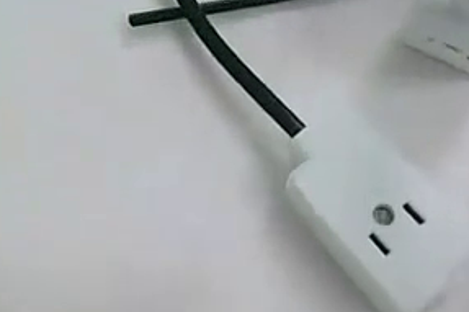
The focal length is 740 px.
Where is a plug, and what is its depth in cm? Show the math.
Pixel: (391, 229)
Edges: (297, 135), (445, 283)
Span in the image = sqrt((445 - 297)**2 + (283 - 135)**2) = 209 px
Real span ~ 5.5 cm
Depth = focal length * real span / span in the image = 740 * 5.5 / 209 = 19.5 cm
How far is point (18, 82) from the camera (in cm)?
23.5
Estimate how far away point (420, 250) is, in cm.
19.3
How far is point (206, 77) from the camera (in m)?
0.23
